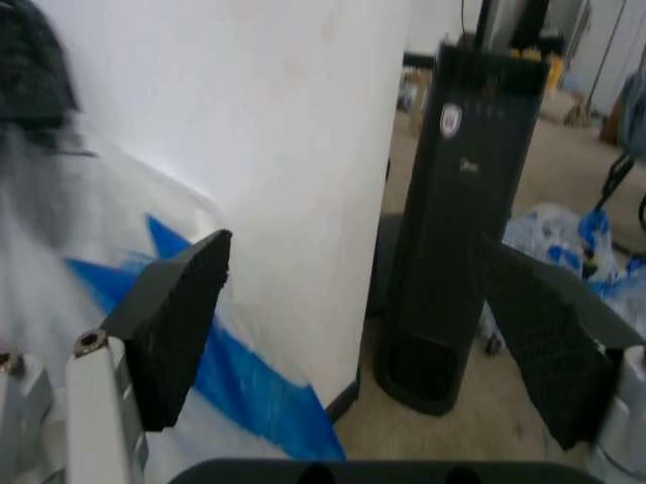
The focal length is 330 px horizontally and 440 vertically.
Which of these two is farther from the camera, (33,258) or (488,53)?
(488,53)

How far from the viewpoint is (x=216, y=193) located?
1.230 feet

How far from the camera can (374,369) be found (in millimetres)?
896

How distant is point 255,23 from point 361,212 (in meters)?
0.331

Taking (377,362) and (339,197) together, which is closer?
(339,197)

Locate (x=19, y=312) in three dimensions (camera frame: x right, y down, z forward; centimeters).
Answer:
(-21.8, 3.7, 23.6)

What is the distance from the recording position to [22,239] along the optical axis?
0.230 metres

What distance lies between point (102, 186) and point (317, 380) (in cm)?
50.8

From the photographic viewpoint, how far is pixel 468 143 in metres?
0.631

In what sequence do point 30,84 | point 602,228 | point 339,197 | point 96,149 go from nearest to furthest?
1. point 30,84
2. point 96,149
3. point 339,197
4. point 602,228

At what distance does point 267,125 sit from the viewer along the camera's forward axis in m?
0.401

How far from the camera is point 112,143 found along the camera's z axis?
0.879 feet

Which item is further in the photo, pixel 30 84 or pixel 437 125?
pixel 437 125

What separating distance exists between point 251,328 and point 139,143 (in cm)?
25.2

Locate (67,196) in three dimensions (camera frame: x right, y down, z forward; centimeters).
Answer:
(-18.9, -2.7, 24.3)

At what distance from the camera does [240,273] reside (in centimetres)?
43.7

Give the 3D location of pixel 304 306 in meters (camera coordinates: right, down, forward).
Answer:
(-0.028, 0.080, 0.565)

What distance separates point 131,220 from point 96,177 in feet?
0.126

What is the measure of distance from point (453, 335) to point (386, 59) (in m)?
0.493

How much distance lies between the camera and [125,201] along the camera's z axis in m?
0.280

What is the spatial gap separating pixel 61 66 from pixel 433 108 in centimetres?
59.4

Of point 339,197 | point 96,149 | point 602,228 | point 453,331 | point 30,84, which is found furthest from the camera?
point 602,228

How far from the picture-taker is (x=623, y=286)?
0.915m
